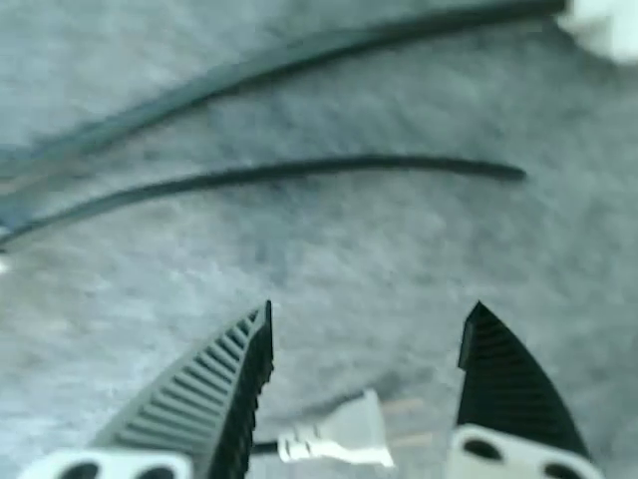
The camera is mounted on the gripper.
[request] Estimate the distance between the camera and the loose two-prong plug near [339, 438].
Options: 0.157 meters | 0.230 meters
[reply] 0.157 meters
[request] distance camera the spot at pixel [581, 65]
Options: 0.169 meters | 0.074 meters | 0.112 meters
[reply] 0.112 meters
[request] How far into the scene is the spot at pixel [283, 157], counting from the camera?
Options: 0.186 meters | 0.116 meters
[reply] 0.116 meters
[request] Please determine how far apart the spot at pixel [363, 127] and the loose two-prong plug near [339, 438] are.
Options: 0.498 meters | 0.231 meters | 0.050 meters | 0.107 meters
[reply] 0.107 meters
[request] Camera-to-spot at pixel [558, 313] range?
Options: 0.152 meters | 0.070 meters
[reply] 0.152 meters
